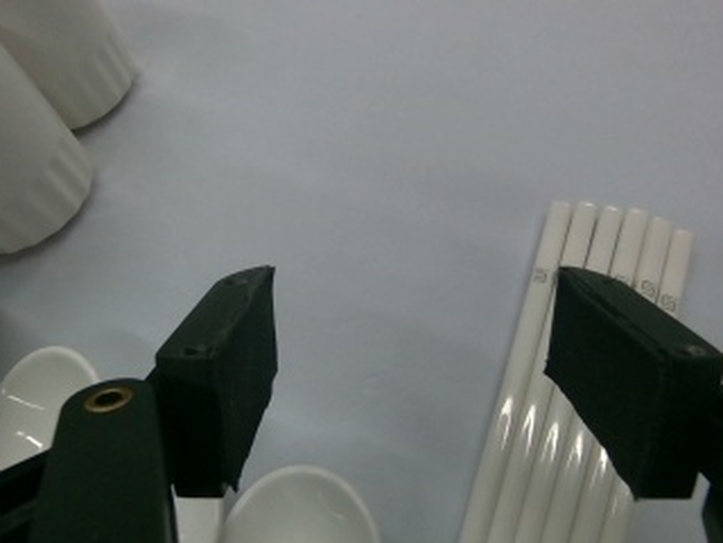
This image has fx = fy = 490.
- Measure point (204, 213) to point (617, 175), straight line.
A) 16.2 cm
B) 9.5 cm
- A) 16.2 cm
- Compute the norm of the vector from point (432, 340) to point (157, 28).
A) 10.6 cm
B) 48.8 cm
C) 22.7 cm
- C) 22.7 cm
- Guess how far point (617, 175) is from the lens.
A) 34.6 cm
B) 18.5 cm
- B) 18.5 cm
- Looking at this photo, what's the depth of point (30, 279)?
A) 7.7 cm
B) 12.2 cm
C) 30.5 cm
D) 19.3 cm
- D) 19.3 cm
